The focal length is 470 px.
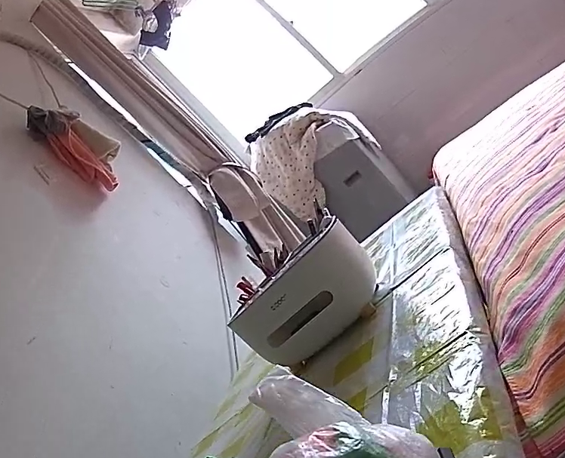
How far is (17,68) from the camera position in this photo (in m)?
1.587

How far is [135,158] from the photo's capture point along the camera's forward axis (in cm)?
181.7

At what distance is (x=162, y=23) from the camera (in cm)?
209.1

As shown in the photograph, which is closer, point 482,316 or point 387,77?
point 482,316

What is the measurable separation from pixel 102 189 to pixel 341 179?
3.913 ft

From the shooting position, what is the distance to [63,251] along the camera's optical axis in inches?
46.89

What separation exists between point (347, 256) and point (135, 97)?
168.2 centimetres

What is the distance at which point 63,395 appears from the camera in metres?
0.885

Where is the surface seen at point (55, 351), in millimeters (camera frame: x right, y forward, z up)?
(-529, 951, -246)

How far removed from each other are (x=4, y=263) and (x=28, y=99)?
2.647 ft

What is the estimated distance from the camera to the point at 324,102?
279.2cm

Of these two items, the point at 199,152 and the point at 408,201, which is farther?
the point at 408,201

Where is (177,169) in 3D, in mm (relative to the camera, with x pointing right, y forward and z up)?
(-447, 1953, 266)

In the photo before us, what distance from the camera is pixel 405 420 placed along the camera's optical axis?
305 mm

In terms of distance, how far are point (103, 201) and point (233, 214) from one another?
1.840 ft

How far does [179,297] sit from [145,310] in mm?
170

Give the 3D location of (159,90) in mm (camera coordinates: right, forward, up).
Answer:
(-558, 1988, 637)

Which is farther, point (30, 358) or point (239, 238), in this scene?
point (239, 238)

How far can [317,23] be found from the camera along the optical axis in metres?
2.743

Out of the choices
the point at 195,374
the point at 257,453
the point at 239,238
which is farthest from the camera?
the point at 239,238

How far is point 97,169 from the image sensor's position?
1.445 metres

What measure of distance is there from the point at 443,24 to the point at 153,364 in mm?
2469

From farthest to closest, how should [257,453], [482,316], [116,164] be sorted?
[116,164] > [257,453] > [482,316]
